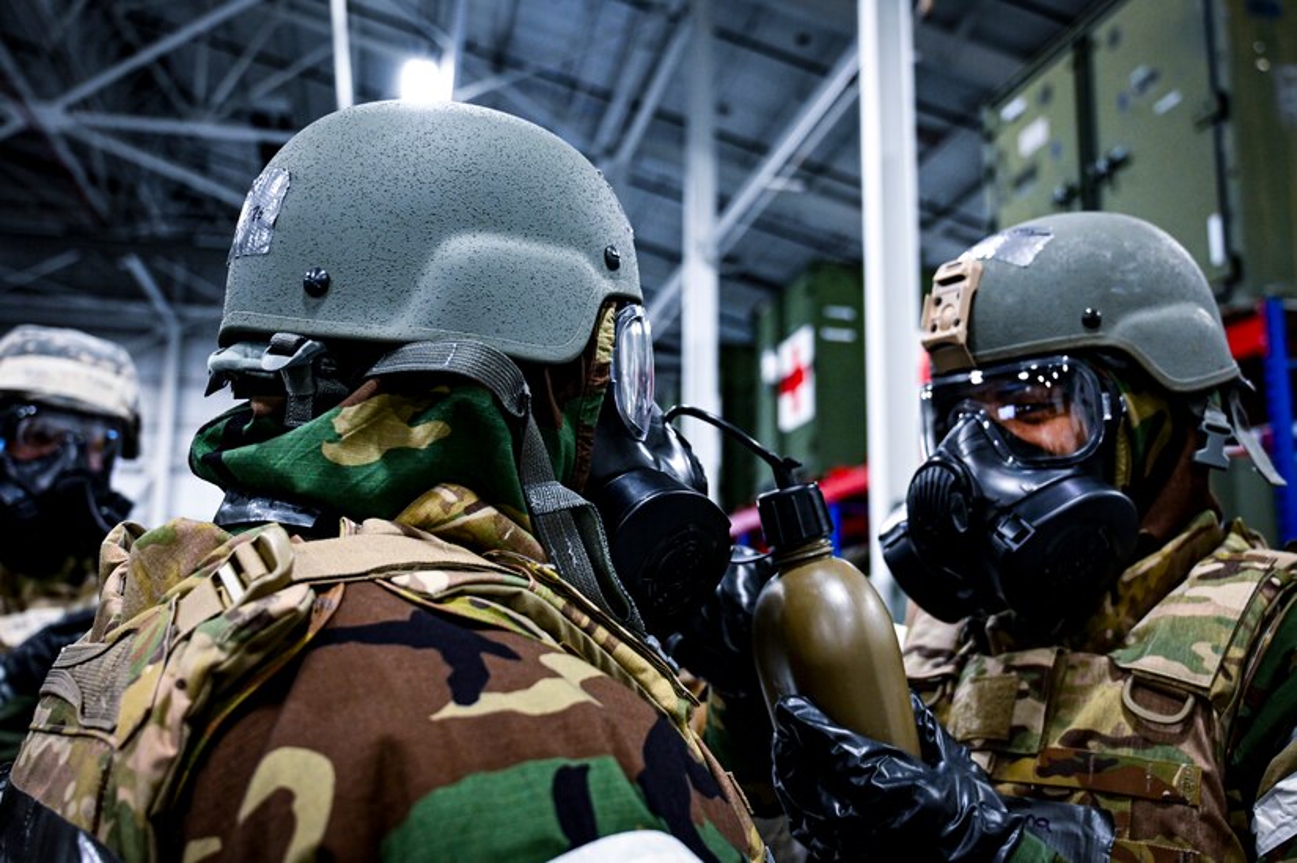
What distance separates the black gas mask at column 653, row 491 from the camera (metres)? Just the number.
0.99
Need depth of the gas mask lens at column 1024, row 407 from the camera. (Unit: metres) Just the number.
1.32
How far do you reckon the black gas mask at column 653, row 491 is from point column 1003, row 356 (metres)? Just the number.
0.48
